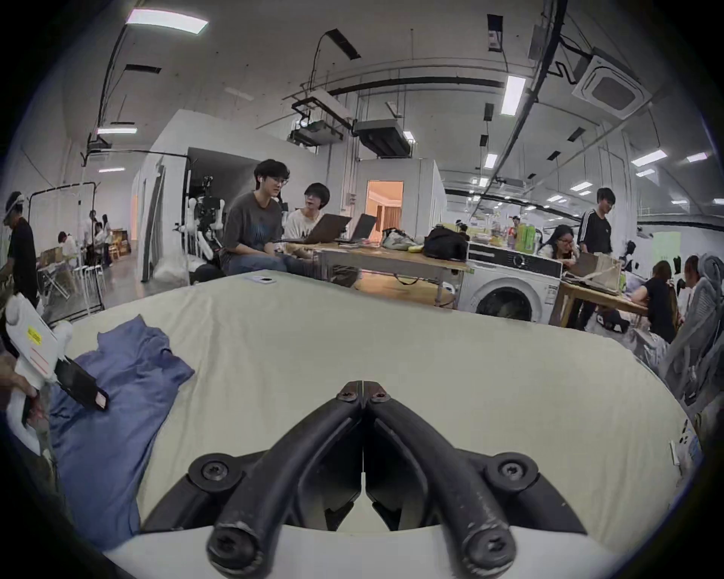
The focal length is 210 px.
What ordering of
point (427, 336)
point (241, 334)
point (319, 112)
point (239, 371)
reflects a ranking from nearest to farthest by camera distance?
point (239, 371), point (241, 334), point (427, 336), point (319, 112)

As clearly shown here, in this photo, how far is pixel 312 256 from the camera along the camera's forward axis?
1.463 meters

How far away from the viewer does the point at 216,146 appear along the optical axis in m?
2.896

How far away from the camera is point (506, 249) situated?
3.169 ft

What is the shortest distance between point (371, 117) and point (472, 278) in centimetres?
650.8

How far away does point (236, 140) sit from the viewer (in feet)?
10.633

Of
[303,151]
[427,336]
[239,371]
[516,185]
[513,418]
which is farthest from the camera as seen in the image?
[516,185]

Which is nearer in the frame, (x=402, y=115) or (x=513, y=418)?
(x=513, y=418)

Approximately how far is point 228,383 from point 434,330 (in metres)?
0.549

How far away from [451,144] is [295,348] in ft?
27.447

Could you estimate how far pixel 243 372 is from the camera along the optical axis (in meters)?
0.339

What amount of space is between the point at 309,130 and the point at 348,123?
1053 mm

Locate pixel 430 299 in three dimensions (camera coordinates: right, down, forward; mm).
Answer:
(441, 64, 1328)

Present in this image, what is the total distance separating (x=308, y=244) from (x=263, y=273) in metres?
0.298

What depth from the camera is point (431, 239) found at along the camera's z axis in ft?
3.566

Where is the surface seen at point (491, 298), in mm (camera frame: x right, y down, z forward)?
(719, 47, 1052)

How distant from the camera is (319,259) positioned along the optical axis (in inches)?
54.90

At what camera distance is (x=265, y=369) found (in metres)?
0.361

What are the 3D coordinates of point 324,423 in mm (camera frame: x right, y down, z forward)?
(-15, 53, 74)

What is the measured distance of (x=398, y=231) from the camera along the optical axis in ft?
4.122

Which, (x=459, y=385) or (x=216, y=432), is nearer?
(x=216, y=432)

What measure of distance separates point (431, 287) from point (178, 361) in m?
1.611

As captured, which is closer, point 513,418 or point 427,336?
point 513,418
